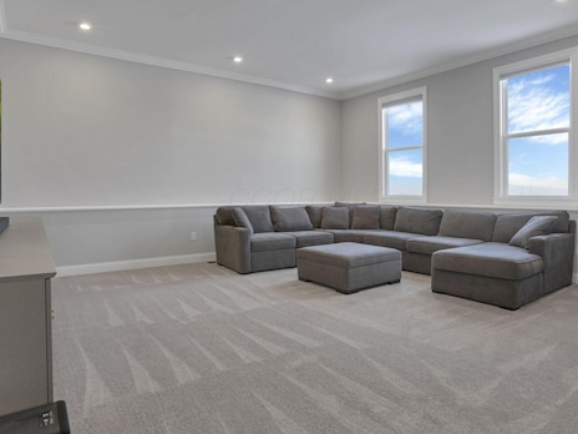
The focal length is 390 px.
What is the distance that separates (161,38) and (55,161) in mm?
1924

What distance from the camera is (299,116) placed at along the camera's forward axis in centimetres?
673

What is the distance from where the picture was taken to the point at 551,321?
303cm

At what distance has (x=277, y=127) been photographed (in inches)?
254

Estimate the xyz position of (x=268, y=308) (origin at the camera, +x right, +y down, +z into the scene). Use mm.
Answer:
(-175, 801, 3471)

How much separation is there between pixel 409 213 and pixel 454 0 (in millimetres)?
2864

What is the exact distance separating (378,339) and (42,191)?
415 cm

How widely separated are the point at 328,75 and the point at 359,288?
3573 mm

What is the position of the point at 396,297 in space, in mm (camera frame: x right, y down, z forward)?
(1051, 776, 3757)

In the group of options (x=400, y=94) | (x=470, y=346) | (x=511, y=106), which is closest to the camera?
(x=470, y=346)

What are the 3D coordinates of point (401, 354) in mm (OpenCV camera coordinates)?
(713, 863, 2451)

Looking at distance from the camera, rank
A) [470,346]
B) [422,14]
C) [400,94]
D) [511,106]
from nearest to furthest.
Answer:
[470,346]
[422,14]
[511,106]
[400,94]

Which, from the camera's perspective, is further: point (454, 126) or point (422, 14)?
point (454, 126)

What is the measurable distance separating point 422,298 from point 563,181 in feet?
7.57

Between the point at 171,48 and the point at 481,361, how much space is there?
186 inches

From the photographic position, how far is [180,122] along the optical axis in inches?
217

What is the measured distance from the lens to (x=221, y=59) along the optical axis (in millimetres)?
5280

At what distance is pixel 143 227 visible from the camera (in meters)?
5.27

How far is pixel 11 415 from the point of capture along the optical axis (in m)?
1.25

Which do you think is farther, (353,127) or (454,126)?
(353,127)

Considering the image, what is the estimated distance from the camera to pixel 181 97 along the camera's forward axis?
5.51 m

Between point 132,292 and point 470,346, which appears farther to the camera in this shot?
point 132,292

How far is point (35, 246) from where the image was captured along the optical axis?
1945 millimetres
